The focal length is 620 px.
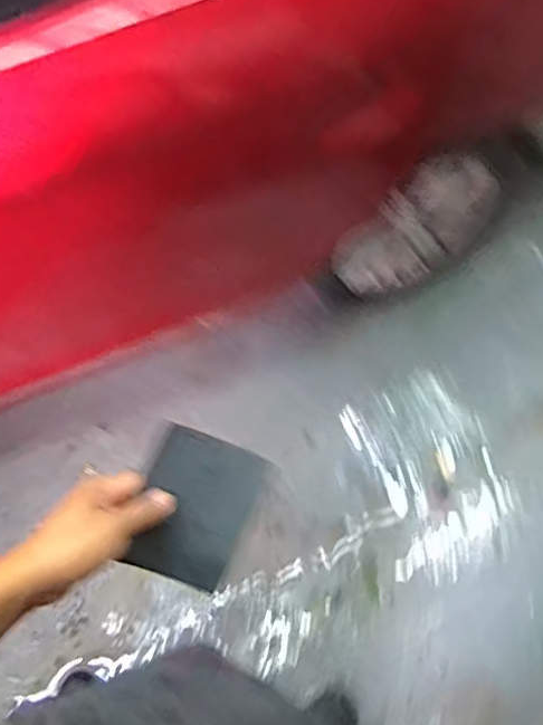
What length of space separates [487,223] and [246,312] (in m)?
0.67

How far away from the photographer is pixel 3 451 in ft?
5.14

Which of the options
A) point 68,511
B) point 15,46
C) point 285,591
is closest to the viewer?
point 68,511

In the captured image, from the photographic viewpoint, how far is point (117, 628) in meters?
1.40

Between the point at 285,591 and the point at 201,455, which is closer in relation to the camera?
the point at 201,455

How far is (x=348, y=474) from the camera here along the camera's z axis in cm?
153.6

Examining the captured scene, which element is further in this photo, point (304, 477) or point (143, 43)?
point (304, 477)

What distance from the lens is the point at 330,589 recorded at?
4.718 feet

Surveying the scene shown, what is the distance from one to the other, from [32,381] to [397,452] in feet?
2.85

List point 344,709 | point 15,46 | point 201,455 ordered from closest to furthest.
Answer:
point 201,455
point 15,46
point 344,709

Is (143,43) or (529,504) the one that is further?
(529,504)

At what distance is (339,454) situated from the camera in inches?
61.19

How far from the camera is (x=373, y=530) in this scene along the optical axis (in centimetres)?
147.4

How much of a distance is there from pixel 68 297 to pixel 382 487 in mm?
844

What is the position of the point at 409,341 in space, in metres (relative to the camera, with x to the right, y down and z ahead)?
(0.380, -0.058, 1.723)

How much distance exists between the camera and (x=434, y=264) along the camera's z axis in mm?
1670

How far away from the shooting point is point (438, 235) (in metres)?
1.63

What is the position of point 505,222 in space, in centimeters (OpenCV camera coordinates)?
(60.6, -36.1, 162.9)

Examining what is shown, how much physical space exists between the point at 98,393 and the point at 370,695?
94.7 centimetres

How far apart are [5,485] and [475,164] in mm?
1400

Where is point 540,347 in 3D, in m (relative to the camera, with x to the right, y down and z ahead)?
(0.693, -0.037, 1.617)

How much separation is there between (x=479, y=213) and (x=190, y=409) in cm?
90.0

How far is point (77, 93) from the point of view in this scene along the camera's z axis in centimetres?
86.2
